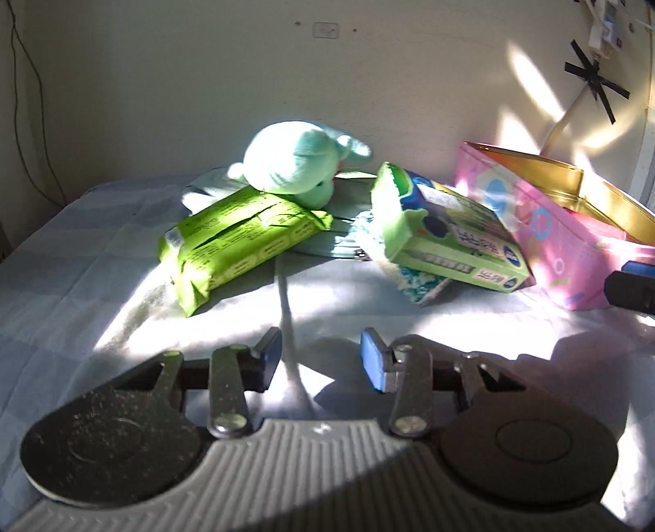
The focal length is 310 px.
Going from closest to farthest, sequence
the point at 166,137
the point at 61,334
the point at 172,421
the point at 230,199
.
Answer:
1. the point at 172,421
2. the point at 61,334
3. the point at 230,199
4. the point at 166,137

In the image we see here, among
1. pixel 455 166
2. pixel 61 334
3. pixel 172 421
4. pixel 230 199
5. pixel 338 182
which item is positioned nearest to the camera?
pixel 172 421

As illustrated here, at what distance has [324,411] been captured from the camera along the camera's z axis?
142 mm

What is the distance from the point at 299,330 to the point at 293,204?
0.323 ft

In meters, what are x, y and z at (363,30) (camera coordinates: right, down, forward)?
(0.059, -0.316, 0.323)

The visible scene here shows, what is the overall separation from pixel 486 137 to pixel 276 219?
1.289 ft

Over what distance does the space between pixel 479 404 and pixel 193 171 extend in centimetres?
48.5

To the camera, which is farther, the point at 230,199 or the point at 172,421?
the point at 230,199

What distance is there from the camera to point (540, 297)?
20.9 centimetres

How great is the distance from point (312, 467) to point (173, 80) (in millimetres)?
482

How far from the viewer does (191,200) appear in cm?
28.3

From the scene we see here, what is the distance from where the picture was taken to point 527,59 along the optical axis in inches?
12.54

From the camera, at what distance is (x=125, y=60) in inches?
12.53

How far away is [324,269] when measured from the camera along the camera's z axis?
0.239 m

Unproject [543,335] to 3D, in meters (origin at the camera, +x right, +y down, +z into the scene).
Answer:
(0.164, 0.052, 0.175)

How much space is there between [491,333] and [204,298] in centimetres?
20.0

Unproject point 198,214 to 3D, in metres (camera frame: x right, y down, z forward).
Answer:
(-0.103, -0.042, 0.243)

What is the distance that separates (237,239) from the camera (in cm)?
21.3

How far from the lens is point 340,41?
0.333 metres

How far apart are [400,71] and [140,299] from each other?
1.372ft

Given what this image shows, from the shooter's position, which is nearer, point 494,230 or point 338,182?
point 494,230

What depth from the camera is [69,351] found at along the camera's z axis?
6.14 inches

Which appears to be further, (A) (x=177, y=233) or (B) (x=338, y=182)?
(B) (x=338, y=182)
